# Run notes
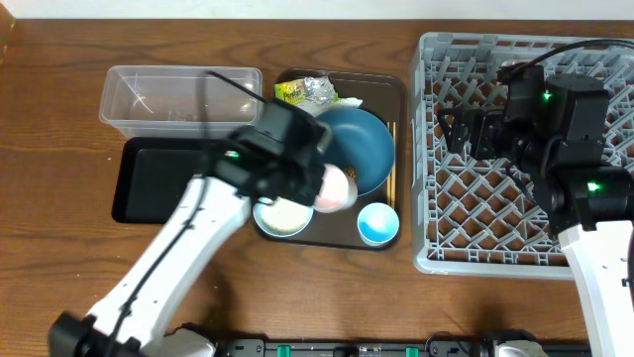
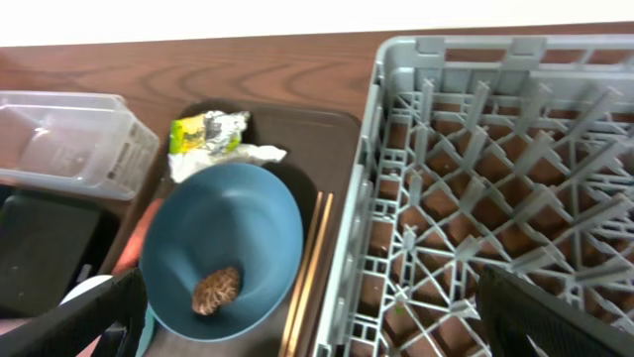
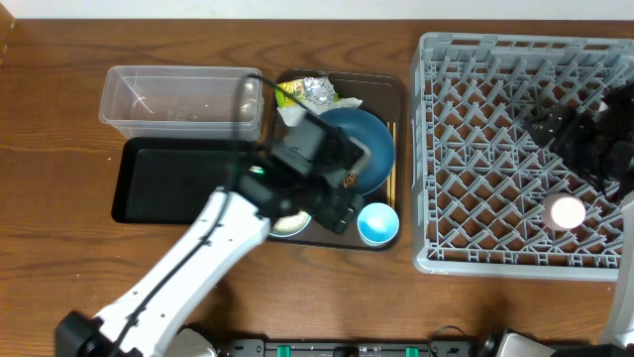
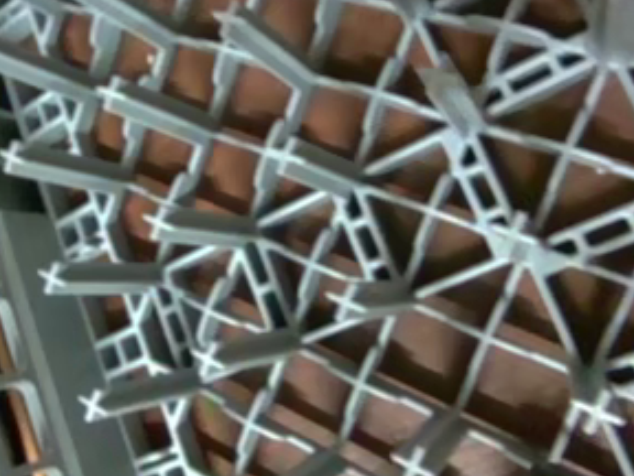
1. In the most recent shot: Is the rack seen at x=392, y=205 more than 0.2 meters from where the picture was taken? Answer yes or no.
Yes.
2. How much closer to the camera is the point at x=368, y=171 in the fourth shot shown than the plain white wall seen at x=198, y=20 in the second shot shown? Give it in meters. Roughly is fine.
0.26 meters.
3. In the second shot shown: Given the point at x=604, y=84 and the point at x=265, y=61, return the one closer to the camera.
The point at x=604, y=84.
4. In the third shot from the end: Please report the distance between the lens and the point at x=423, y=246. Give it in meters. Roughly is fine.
Approx. 0.35 meters.
